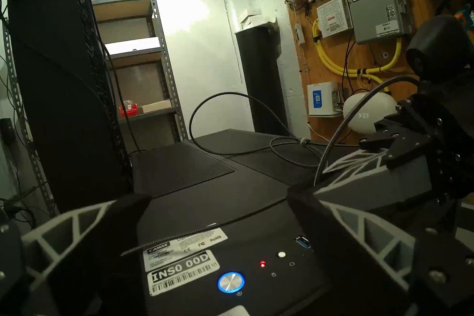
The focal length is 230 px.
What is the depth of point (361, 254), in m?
0.064
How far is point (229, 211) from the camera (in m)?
0.229
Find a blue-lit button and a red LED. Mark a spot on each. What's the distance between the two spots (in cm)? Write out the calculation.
Blue-lit button: pixel (231, 281), depth ≈ 13.8 cm
Red LED: pixel (262, 264), depth ≈ 14.8 cm
Difference across the image ≈ 2.3 cm
Depth difference = 14.8 - 13.8 = 1.0 cm
Straight-line distance = √(difference across the image² + depth difference²) = √(2.3² + 1.0²) = 2.5 cm
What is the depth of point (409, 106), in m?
0.138
